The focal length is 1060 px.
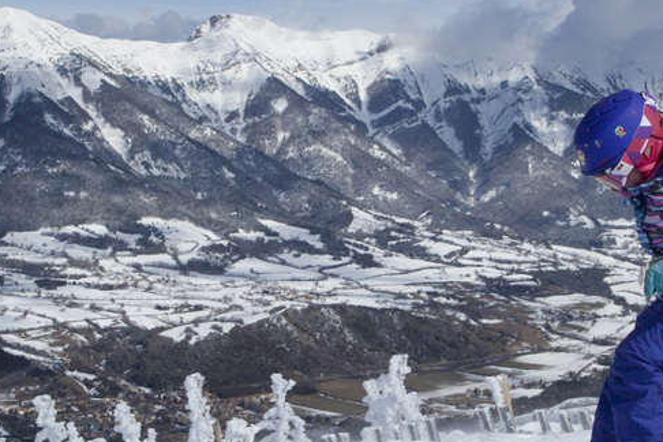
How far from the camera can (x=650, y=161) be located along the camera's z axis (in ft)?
20.1

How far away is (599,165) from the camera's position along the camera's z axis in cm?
605

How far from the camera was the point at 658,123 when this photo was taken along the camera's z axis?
6.07 metres

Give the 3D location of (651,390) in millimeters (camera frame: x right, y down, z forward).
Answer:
(1883, 998, 6063)

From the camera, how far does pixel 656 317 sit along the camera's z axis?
238 inches

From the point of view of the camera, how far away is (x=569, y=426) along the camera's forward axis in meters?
16.2

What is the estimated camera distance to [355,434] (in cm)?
6782

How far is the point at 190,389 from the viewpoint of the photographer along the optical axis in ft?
147

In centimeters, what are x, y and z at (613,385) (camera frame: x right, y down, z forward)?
(169, 98, 619)

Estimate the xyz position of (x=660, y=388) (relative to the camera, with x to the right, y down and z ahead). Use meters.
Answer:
(1.94, 0.98, 6.06)

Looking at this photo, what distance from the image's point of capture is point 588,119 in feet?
20.6

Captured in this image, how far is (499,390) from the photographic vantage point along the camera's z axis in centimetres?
2096
